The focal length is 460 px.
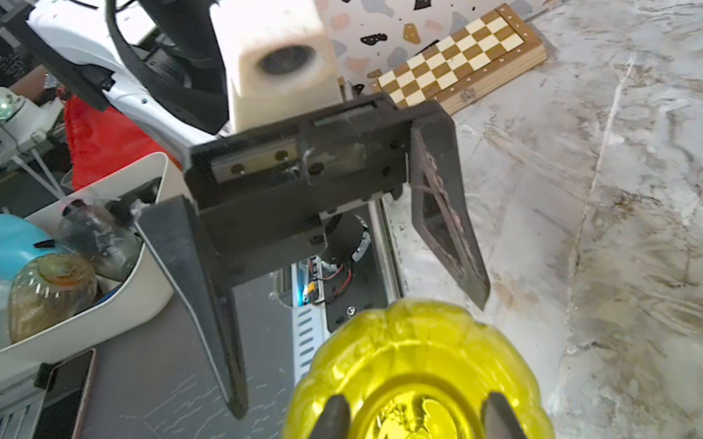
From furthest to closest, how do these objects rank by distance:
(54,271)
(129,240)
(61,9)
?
(129,240), (54,271), (61,9)

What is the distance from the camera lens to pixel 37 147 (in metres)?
1.240

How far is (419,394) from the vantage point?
89 millimetres

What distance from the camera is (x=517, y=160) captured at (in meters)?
0.529

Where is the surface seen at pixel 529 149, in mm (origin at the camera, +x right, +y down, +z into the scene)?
(216, -79, 528)

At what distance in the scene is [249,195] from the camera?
0.212 meters

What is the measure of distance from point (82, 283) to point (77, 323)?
0.060m

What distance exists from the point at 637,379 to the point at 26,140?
1.358 meters

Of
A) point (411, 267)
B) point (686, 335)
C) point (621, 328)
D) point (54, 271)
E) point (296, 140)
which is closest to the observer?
point (296, 140)

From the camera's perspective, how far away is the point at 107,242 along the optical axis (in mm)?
747

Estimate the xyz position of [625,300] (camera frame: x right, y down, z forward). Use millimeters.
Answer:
(247, 67, 396)

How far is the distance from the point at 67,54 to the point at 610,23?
24.73 inches

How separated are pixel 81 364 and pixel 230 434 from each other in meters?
0.290

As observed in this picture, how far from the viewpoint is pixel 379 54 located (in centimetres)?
75.5

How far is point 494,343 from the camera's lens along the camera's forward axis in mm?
115

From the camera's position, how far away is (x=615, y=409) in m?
0.365

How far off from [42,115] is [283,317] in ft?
3.389

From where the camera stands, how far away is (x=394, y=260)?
0.552 metres

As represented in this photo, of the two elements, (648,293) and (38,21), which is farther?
(38,21)

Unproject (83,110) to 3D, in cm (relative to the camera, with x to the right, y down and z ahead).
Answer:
(-44.1, -17.8, 83.6)

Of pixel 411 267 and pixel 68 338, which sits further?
pixel 68 338

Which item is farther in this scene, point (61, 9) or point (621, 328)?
point (61, 9)

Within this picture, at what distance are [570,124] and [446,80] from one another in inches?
7.20
